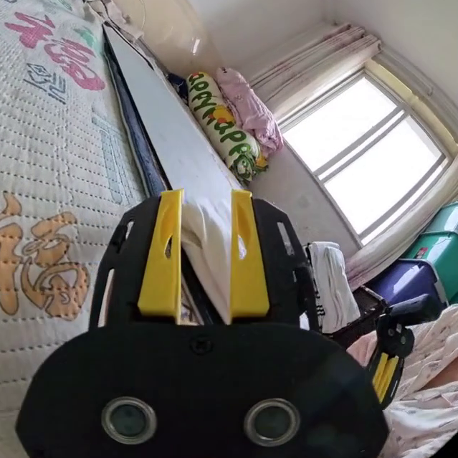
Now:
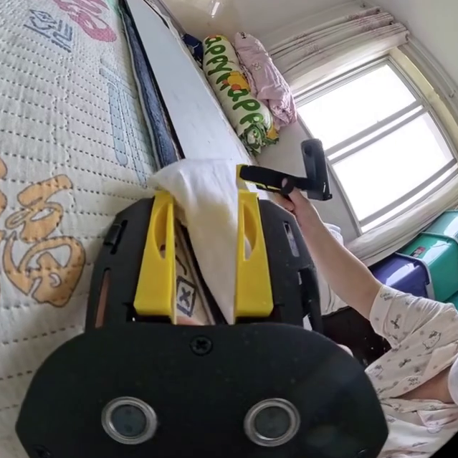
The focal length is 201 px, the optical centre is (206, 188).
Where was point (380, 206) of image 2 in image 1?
[377, 216]
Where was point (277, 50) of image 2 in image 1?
[257, 80]
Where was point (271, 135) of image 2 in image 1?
[260, 163]
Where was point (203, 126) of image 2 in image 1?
[191, 162]
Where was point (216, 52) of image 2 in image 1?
[200, 89]
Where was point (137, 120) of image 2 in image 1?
[128, 162]
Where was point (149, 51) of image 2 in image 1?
[135, 96]
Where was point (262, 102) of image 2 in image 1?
[248, 132]
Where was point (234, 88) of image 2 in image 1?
[220, 121]
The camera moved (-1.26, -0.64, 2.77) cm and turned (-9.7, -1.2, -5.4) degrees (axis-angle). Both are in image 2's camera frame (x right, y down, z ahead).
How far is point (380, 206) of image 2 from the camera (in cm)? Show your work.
Same point in image 1: (377, 216)
Lens distortion: too large to triangulate
Depth by eye: about 181.9 cm
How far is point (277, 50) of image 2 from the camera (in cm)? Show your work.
Same point in image 1: (257, 80)
Lens distortion: too large to triangulate
Depth by eye: about 219.9 cm
